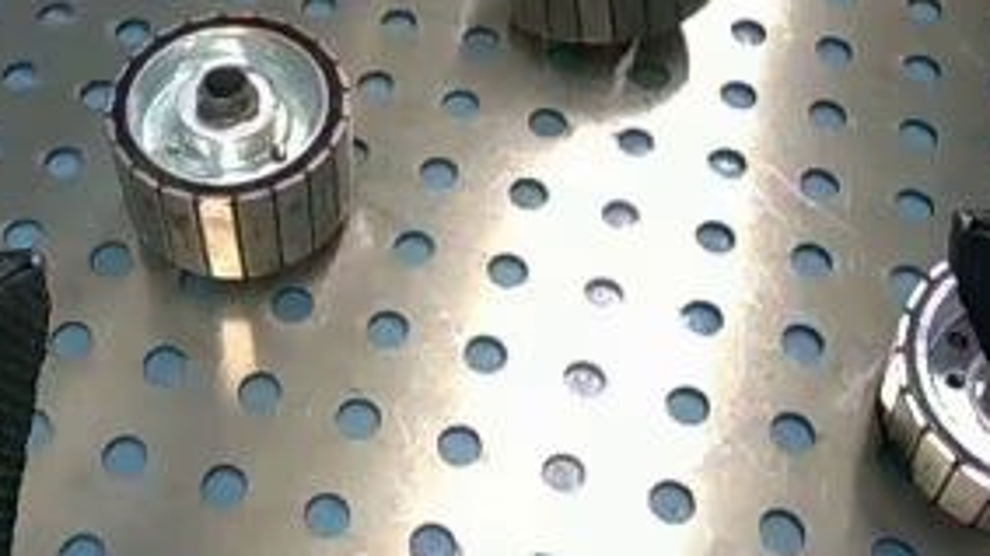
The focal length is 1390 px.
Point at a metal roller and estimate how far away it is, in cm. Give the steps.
Position in the image: (232, 113)
Opposite edges: (230, 19), (230, 278)
Size in the image = 278 - 19 = 259 px
Real size ≈ 4.1 cm
Distance = focal length * real size / size in the image = 1390 * 4.1 / 259 = 22.0 cm
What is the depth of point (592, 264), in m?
0.22
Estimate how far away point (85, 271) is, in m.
0.22
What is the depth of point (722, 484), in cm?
19.5
